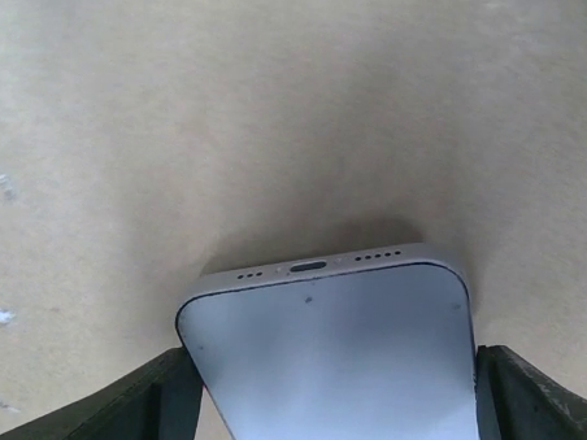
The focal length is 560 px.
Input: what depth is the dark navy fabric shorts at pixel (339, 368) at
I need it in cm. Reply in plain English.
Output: I don't see any dark navy fabric shorts in this image.
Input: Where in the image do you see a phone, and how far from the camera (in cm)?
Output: (344, 403), 14.9 cm
